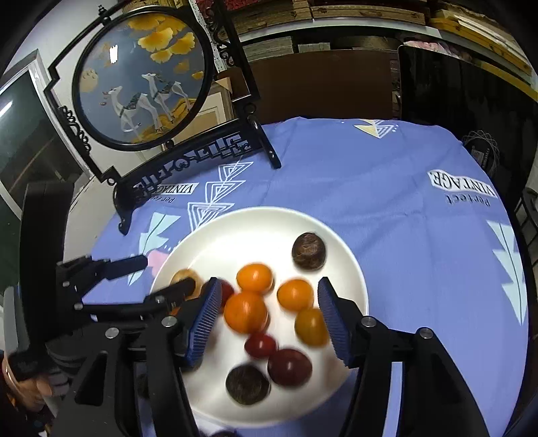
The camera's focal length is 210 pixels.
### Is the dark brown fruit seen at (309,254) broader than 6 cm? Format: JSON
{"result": false}

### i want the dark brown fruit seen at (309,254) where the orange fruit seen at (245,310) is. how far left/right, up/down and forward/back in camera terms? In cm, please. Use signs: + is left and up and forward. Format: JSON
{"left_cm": 6.4, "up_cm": -4.9, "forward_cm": -3.3}

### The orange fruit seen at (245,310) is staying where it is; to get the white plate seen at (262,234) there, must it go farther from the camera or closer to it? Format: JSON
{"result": "closer"}

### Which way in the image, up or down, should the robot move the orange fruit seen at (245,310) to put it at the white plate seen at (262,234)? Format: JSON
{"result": "up"}

